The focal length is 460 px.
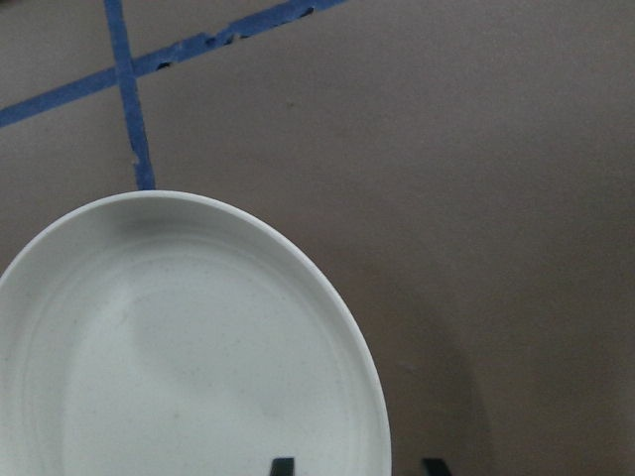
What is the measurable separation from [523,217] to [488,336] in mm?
49

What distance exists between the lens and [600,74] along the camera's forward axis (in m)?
0.176

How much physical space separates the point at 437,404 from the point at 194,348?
0.110 metres

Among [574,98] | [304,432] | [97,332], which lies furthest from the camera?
[97,332]

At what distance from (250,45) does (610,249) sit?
0.574 ft

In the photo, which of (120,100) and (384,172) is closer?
(384,172)

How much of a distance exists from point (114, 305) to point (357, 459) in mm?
134

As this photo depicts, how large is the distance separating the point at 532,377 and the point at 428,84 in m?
0.125

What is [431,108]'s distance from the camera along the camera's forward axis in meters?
0.192

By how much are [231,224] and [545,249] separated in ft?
0.413

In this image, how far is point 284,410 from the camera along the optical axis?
7.90 inches

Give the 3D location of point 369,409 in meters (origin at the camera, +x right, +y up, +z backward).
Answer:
(0.020, -0.069, -0.184)

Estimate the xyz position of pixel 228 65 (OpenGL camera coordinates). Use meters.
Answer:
(-0.042, 0.080, -0.216)

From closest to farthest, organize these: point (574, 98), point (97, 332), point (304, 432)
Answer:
point (574, 98) → point (304, 432) → point (97, 332)

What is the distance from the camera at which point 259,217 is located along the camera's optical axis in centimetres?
21.0

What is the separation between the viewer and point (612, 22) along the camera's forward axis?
0.574 feet

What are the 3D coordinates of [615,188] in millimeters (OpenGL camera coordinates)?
(113, 18, -174)

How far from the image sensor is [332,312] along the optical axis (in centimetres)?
18.1

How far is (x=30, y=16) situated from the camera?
24.7cm

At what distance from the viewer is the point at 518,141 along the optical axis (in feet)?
0.600

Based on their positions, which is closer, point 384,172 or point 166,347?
point 384,172

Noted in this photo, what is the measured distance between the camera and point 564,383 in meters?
0.176

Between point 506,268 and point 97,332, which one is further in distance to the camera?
point 97,332
